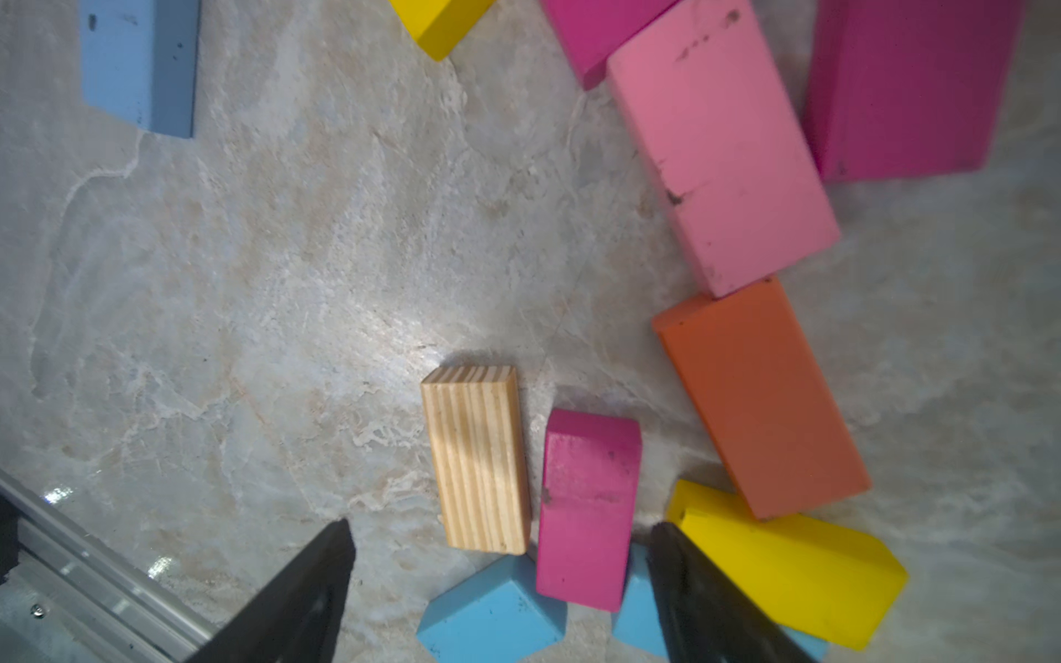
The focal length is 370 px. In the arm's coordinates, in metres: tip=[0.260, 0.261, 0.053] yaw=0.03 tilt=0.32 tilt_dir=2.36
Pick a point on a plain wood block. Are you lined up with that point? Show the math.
Plain wood block: pixel (476, 459)
Where the gripper would land: (534, 458)
Offset right in the picture: about -0.018 m
Offset up in the picture: about 0.004 m
Picture right, in the arm's axes = (cos(yaw), sin(yaw)) = (cos(0.03), sin(0.03)) = (1.000, 0.030)
Picture up, in the arm's axes = (-sin(yaw), cos(yaw)) = (-0.030, 1.000)
Move = offset right * picture right + offset up * picture up = -0.018 * (1.000, 0.030) + 0.004 * (-0.030, 1.000) = (-0.018, 0.003) m
Goal = tip + move = (0.260, 0.261) + (-0.018, 0.003) = (0.242, 0.264) m
Length of the move = sqrt((-0.018)^2 + 0.003^2) = 0.018 m
Lined up (within 0.02 m)? 0.018 < 0.02, so yes
